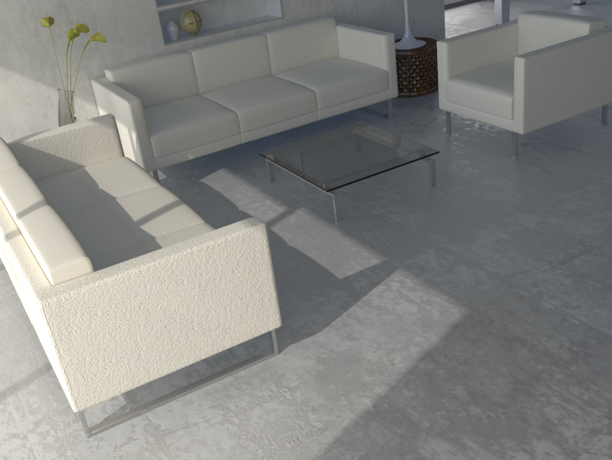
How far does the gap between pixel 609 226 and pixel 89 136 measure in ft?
8.80

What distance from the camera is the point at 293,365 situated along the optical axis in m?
2.82

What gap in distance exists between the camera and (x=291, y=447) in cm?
243

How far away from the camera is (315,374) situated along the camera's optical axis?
275 cm

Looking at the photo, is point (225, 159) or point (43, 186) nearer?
point (43, 186)

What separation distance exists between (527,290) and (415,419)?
914 mm

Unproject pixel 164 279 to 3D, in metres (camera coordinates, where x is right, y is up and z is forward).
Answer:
(-0.47, -0.17, 2.47)

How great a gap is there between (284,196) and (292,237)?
0.54 meters

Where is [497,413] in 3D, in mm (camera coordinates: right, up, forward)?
(635, -608, 2452)

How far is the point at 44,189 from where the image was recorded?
3761mm

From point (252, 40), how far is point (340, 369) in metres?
3.05

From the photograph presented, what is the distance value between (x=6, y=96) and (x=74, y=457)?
2937 millimetres

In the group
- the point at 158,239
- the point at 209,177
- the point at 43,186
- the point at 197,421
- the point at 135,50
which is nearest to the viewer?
the point at 197,421

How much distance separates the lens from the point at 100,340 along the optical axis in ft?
7.97

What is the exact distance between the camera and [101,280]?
2367mm

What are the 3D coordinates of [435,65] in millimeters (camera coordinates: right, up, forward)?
(988, 1248, 5679)

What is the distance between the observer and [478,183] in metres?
4.11

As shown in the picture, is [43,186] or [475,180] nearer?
[43,186]

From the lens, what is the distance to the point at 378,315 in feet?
10.0

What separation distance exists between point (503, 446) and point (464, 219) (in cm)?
160

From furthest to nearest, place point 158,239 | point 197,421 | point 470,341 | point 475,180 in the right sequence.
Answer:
point 475,180
point 158,239
point 470,341
point 197,421

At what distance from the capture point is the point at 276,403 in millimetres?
2634

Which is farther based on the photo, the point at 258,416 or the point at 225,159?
the point at 225,159
